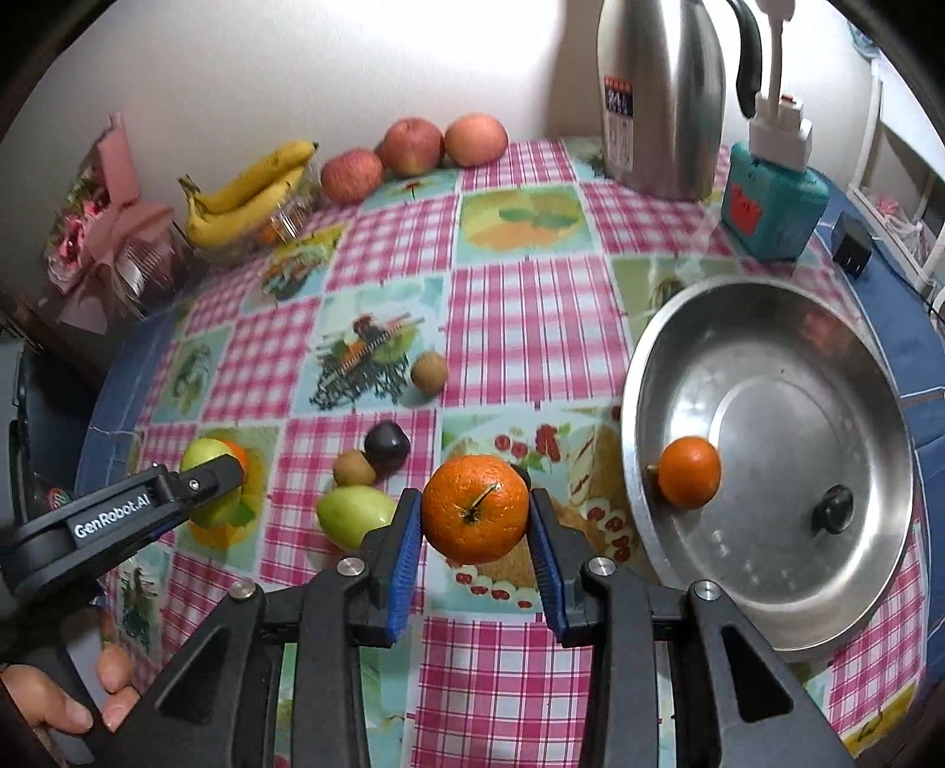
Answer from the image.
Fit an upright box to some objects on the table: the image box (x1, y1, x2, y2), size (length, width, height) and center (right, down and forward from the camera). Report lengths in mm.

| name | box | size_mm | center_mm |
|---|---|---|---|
| small brown longan | [410, 351, 449, 398] | [23, 18, 22] | [-23, -4, 218] |

